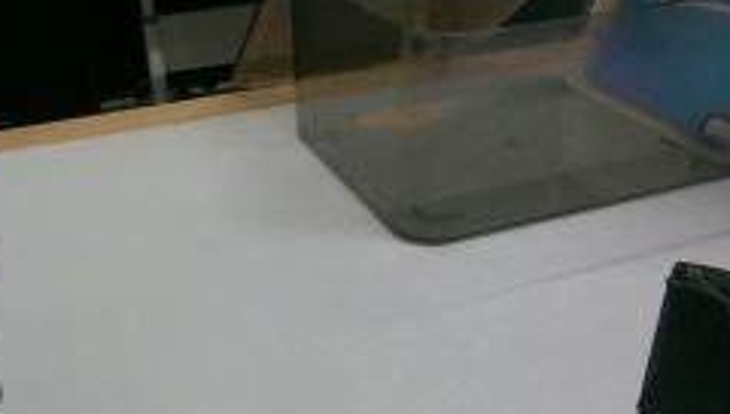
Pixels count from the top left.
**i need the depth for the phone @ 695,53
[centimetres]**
33.2 centimeters

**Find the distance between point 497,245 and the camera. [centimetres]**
32.4 centimeters

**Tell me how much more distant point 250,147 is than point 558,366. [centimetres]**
16.5 centimeters

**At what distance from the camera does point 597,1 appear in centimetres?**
49.1 centimeters

